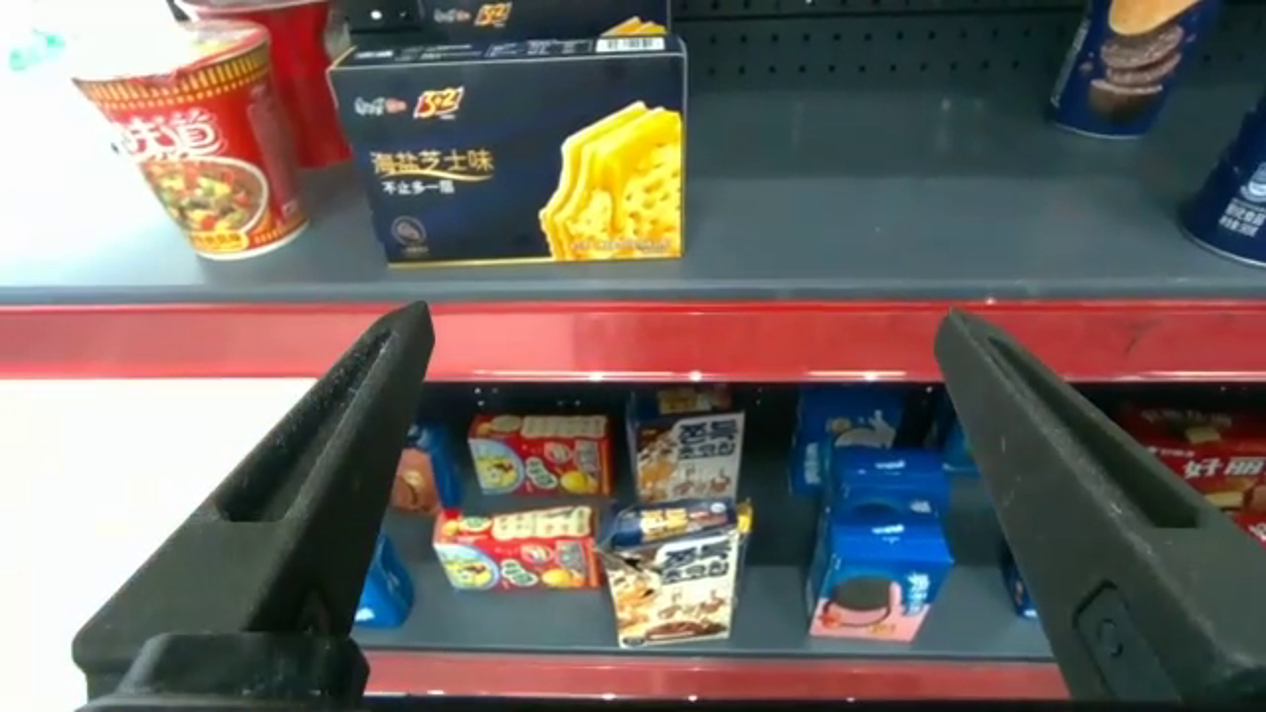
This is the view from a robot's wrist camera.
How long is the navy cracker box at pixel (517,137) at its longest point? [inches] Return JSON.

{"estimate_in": 6.2}

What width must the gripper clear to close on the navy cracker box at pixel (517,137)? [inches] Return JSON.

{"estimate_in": 4.1}

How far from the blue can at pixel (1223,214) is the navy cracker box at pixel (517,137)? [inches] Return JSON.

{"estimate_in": 14.3}

